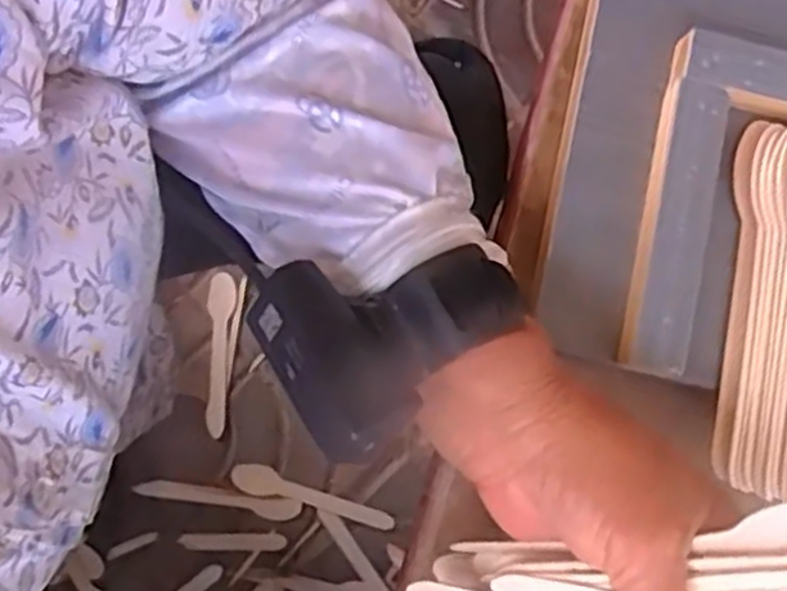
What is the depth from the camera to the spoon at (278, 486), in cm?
76.1
